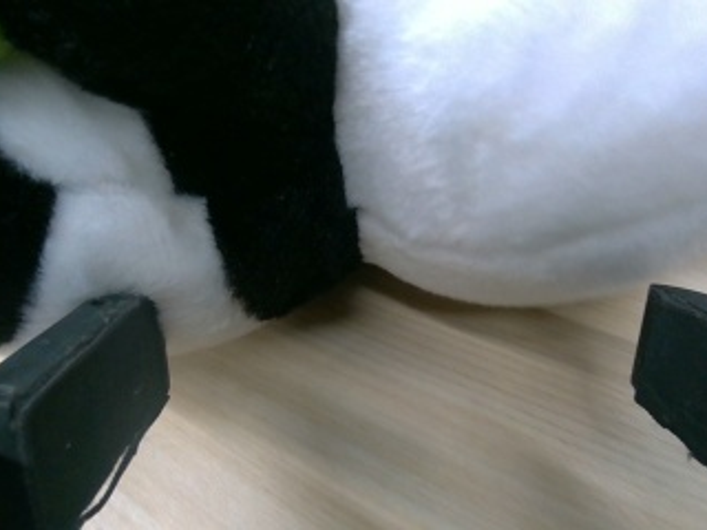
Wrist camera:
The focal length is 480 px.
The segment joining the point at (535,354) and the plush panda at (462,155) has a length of 63 millimeters.
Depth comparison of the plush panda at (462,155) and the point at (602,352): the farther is the point at (602,352).
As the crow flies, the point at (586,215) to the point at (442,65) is 43 millimeters.
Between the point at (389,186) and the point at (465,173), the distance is 16 millimeters.
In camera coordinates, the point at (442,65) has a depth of 89 millimeters.
